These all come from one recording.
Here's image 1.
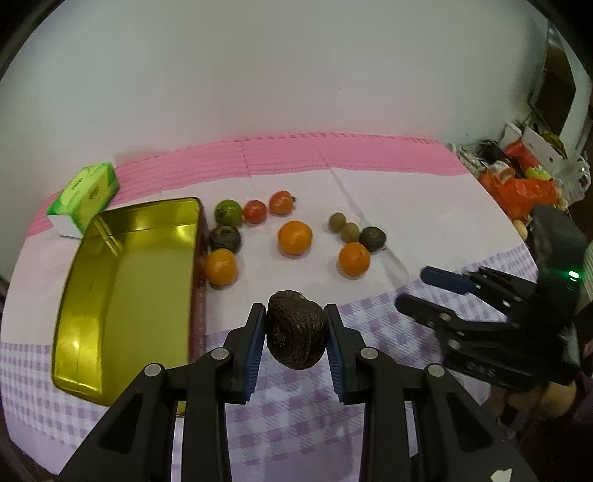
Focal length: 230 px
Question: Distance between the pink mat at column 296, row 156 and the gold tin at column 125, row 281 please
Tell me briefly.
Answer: Looks like 0.357 metres.

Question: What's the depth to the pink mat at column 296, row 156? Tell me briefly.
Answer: Depth: 0.410 metres.

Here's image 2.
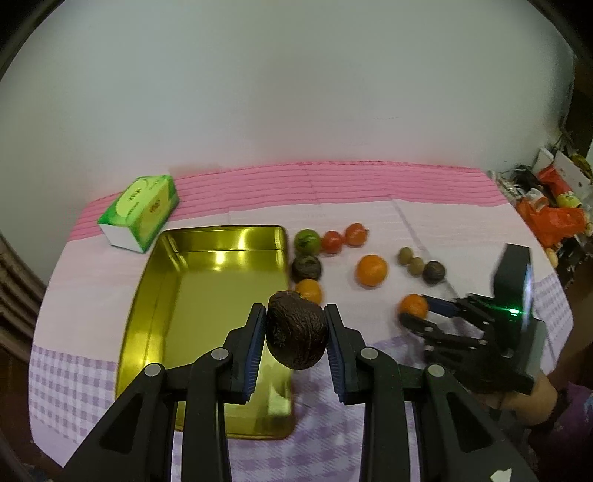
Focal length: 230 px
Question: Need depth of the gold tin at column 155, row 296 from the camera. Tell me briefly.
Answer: 0.254 metres.

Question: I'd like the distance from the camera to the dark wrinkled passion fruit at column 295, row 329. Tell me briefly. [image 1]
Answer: Close to 0.099 metres.

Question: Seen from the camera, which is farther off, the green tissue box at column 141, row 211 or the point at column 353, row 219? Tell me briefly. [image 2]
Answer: Farther: the point at column 353, row 219

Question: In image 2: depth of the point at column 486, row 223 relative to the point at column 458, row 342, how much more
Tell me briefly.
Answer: About 0.223 metres further away.

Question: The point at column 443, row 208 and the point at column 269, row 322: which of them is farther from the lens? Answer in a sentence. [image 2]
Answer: The point at column 443, row 208 is the more distant one.

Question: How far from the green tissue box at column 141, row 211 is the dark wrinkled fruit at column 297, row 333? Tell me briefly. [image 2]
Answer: Approximately 0.314 metres.

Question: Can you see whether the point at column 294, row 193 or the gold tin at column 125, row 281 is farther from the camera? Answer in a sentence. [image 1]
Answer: The point at column 294, row 193 is deeper.

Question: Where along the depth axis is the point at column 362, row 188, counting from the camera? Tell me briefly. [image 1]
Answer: Somewhere near 0.364 metres.

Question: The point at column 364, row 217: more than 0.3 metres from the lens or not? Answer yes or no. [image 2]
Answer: yes

